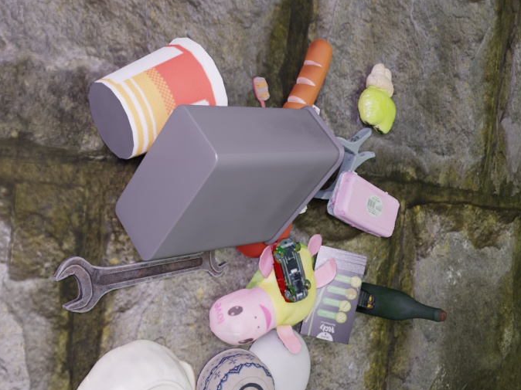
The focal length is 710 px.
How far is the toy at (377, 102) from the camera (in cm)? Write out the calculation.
Opposite edges: (389, 69), (367, 125)
True span ≈ 10.3 cm
Apparent span = √((389 − 367)² + (125 − 69)²) = 60 px
Depth = focal length × true span / apparent span = 710 × 10.3 / 60 = 121.9 cm
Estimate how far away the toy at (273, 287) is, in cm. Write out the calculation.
Opposite edges: (288, 238), (237, 346)
True span ≈ 17.8 cm
Apparent span = √((288 − 237)² + (346 − 238)²) = 119 px
Depth = focal length × true span / apparent span = 710 × 17.8 / 119 = 106.2 cm
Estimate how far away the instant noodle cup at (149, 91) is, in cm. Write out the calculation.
Opposite edges: (97, 129), (216, 65)
True span ≈ 16.0 cm
Apparent span = √((216 − 97)² + (129 − 65)²) = 135 px
Depth = focal length × true span / apparent span = 710 × 16.0 / 135 = 84.1 cm
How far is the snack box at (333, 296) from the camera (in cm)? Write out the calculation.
Opposite edges: (344, 250), (322, 339)
True span ≈ 15.0 cm
Apparent span = √((344 − 322)² + (339 − 250)²) = 92 px
Depth = focal length × true span / apparent span = 710 × 15.0 / 92 = 115.8 cm
